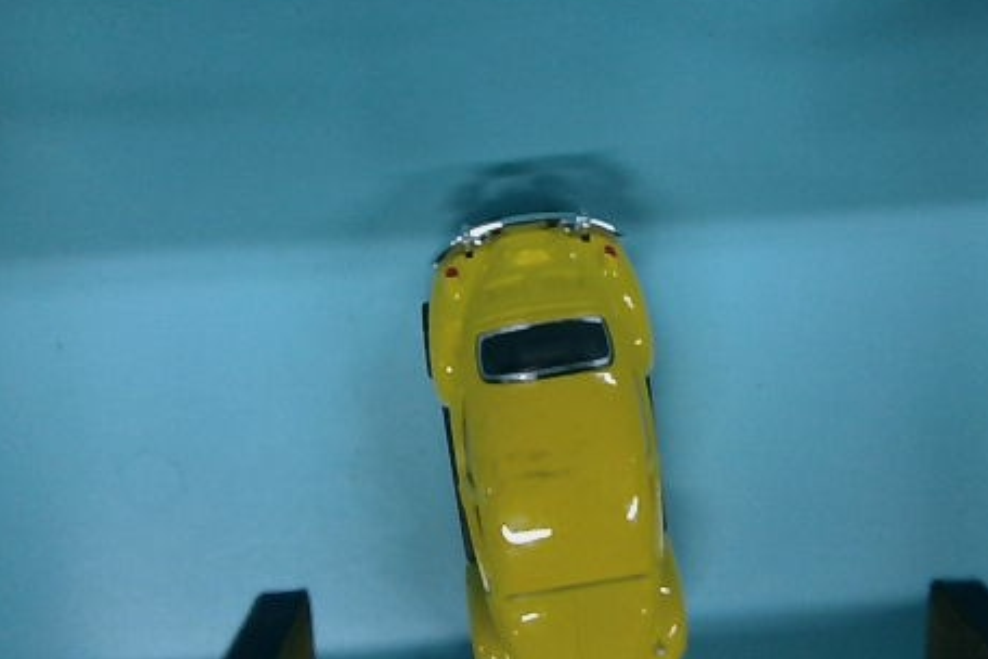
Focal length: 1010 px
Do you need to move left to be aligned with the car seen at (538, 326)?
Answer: Yes.
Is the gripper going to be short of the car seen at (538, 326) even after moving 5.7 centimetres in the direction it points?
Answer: No.
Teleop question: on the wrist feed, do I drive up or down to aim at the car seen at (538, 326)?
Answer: The gripper should go up.
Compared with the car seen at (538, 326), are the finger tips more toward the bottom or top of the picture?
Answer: The finger tips are closer to the bottom edge than the car seen at (538, 326).
